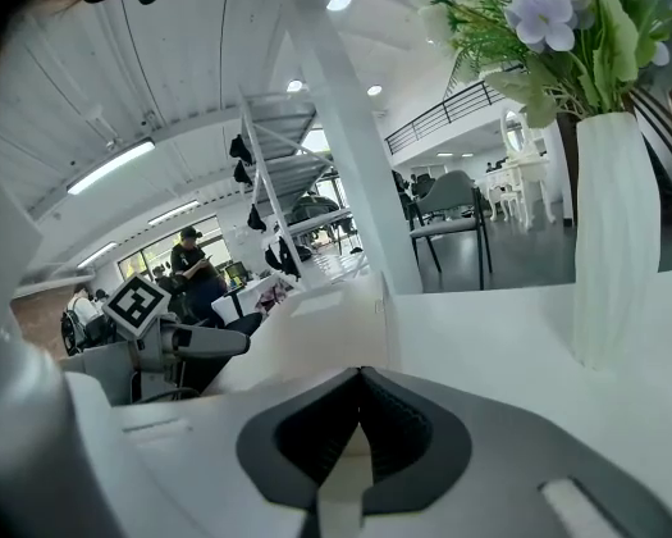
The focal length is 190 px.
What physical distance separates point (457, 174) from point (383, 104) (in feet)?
23.972

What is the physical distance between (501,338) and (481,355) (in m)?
0.035

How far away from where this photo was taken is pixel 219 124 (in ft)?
6.413

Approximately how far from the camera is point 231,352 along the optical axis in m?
0.210

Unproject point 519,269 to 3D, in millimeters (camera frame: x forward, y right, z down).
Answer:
(1003, 1268, -3)

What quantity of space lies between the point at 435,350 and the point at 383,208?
0.987 m

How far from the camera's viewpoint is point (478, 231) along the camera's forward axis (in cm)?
91.0

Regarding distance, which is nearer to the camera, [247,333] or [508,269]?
[508,269]

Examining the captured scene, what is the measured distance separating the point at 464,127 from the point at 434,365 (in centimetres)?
695.7

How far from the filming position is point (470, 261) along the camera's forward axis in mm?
1441

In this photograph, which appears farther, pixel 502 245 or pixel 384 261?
pixel 502 245

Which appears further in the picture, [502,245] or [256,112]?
[502,245]

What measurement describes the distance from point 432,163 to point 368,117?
802.9cm

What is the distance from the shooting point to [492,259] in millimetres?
1308

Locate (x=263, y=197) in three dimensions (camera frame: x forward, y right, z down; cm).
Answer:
(169.0, -67.0, -64.0)

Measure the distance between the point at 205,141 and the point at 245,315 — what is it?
2.711 metres

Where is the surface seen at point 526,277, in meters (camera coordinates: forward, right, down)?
(0.895, 1.215, 0.047)

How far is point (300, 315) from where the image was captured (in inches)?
13.23

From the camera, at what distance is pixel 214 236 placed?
456.8cm

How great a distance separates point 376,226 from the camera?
1063 mm

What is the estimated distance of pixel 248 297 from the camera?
1.855 meters

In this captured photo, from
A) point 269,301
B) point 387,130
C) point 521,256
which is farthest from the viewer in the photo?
point 387,130

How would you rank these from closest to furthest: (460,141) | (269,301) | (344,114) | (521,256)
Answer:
(344,114) → (521,256) → (269,301) → (460,141)
